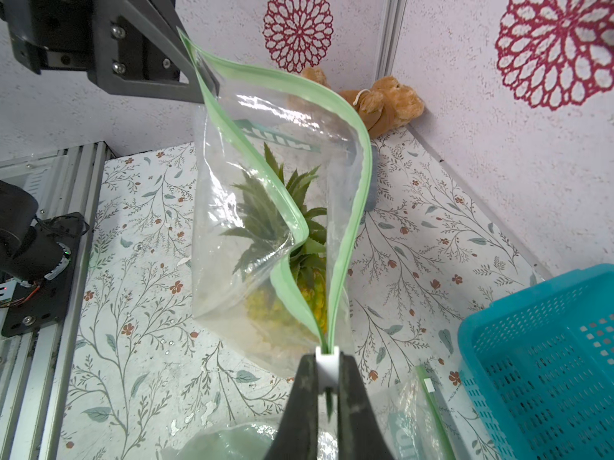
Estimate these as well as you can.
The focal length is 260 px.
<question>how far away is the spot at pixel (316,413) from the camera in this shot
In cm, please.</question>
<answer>The depth is 7.5cm.</answer>
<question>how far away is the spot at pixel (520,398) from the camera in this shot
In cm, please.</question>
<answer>It's about 31.6cm away.</answer>
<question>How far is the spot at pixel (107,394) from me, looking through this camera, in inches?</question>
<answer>The spot at pixel (107,394) sits about 13.9in away.</answer>
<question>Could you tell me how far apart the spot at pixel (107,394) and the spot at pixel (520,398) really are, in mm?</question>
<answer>Best guess: 532mm.</answer>
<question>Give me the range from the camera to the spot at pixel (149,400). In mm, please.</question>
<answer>Somewhere near 346mm.</answer>
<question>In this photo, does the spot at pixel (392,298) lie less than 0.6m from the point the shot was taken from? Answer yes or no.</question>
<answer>Yes</answer>
